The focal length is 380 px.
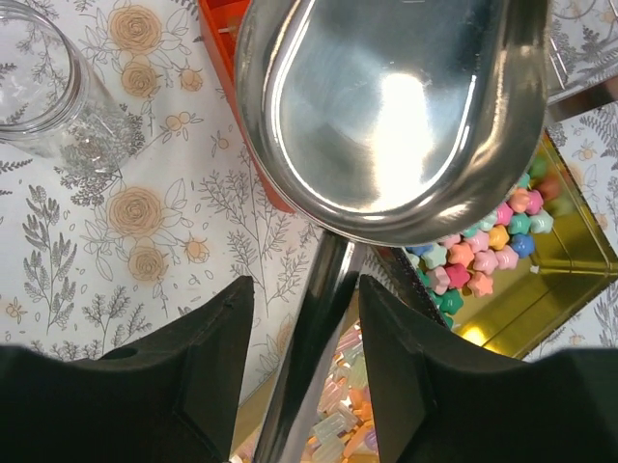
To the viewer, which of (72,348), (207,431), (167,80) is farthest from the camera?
(167,80)

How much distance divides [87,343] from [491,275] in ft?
1.155

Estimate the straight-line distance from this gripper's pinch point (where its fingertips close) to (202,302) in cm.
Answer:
18.0

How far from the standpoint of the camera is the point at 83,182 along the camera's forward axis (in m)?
0.289

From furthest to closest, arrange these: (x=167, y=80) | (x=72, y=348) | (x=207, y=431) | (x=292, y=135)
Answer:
(x=167, y=80) > (x=72, y=348) > (x=292, y=135) > (x=207, y=431)

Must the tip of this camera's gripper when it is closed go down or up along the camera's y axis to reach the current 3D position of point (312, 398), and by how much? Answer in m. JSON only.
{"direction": "down", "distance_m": 0.042}

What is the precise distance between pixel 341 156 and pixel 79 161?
196 millimetres

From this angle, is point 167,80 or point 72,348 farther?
point 167,80

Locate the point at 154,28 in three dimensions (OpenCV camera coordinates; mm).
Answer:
(-126, -168, 304)

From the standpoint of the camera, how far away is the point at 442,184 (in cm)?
14.5

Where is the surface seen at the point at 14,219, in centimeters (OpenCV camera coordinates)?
(-21.8, -1.2, 27.8)

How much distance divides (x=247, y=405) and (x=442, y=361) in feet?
0.871

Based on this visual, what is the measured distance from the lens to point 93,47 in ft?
0.963

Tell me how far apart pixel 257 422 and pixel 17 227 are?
8.91 inches

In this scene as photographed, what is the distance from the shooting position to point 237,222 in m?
0.313

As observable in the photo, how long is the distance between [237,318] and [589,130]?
445 mm

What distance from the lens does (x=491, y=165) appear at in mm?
142

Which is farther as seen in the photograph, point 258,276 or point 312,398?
point 258,276

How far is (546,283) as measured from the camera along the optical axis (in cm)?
36.9

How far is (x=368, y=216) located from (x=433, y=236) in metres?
0.025

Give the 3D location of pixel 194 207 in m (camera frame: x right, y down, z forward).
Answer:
(-0.093, -0.023, 0.306)

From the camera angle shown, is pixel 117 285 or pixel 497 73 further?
pixel 117 285

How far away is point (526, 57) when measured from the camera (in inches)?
5.46

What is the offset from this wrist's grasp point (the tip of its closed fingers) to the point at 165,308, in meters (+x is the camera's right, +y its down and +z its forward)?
(-0.112, 0.038, 0.149)

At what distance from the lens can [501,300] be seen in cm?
36.1

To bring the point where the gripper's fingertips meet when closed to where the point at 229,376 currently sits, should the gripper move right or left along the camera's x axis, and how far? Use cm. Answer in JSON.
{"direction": "left", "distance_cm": 2.1}

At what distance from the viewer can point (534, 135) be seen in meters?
0.139
